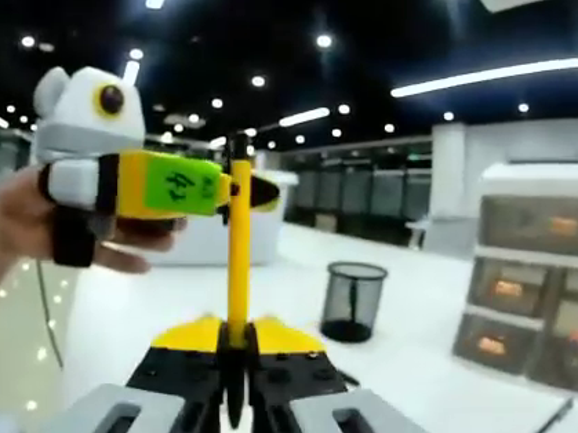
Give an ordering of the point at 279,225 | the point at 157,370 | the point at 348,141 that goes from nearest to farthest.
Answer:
the point at 157,370 < the point at 279,225 < the point at 348,141

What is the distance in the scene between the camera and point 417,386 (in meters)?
0.255

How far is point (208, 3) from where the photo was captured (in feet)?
7.577

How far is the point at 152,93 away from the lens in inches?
178.30

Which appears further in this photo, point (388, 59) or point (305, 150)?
point (305, 150)

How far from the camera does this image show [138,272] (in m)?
0.188

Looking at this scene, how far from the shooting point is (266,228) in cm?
75.3

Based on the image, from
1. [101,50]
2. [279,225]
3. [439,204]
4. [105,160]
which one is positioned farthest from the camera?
[439,204]

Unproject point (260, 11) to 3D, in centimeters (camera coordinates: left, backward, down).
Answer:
(22.5, -248.2, -210.6)

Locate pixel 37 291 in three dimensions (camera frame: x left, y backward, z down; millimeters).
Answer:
(2074, -1754, 731)

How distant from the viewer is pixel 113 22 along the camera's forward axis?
2.367 meters

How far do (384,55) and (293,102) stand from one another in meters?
2.114

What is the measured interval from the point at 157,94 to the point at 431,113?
16.634 ft

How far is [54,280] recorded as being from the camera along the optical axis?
199.5 cm

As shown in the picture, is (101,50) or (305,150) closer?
(101,50)

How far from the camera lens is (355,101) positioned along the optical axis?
4.637m

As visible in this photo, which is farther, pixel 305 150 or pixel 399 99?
pixel 305 150

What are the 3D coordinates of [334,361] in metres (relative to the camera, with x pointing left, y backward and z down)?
(-0.059, -0.317, 0.173)

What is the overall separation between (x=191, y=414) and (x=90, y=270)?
56.0 centimetres

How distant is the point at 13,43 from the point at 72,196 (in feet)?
15.547

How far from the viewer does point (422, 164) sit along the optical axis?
505.9cm

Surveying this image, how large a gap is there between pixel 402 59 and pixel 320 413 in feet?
13.082

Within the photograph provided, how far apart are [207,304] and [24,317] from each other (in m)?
1.974
